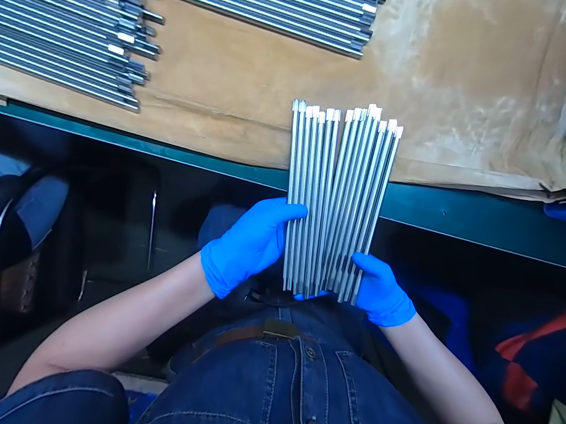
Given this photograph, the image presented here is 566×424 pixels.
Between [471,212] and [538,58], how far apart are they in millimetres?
212

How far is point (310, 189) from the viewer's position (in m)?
0.306

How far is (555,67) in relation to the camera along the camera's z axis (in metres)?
0.314

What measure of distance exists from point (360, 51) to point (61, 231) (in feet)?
2.505

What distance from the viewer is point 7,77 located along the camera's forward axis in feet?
0.878

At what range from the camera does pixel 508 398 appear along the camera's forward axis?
1.717ft

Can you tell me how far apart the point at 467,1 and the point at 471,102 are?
4.70 inches

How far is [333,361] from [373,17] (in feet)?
1.307

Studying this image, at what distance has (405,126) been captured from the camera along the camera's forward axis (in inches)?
12.12

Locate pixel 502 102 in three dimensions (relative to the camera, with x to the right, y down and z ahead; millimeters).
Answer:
(281, -140, 310)

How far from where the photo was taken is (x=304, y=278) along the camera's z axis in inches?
12.41

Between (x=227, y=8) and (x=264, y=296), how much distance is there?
0.393 meters

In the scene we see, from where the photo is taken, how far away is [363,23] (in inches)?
11.49

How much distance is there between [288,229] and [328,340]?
19.3 cm

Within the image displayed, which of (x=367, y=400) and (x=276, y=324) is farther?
(x=276, y=324)

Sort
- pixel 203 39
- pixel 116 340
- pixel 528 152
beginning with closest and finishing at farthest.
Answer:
pixel 116 340 → pixel 203 39 → pixel 528 152

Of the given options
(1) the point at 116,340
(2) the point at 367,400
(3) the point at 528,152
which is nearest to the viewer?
(2) the point at 367,400

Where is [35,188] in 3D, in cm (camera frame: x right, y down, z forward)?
(-50.4, -4.7, 49.1)

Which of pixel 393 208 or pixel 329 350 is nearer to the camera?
pixel 329 350

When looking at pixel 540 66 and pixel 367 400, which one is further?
pixel 540 66

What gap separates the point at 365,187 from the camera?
0.304 meters

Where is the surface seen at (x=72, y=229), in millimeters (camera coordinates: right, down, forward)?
(-560, 46, 644)

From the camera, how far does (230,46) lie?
0.289 metres
